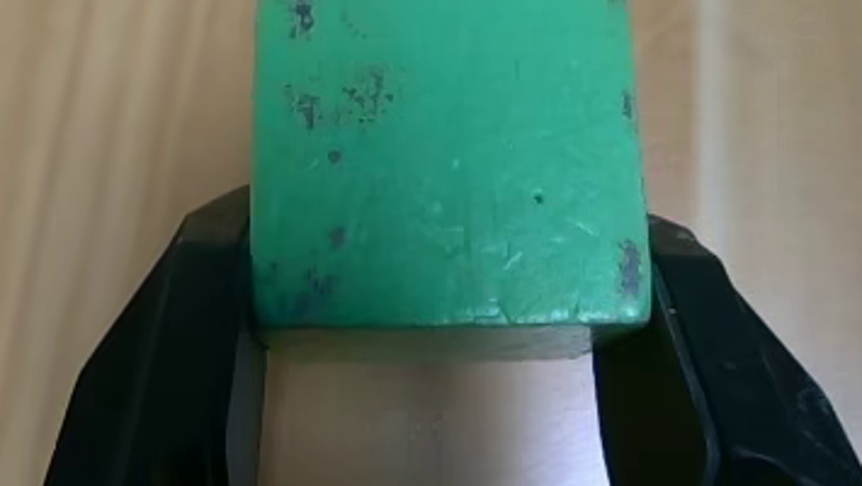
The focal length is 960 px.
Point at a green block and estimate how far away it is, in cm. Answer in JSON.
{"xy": [440, 105], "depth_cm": 9.6}
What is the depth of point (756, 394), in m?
0.083
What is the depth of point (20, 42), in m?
0.217
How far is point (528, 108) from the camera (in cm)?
9.6
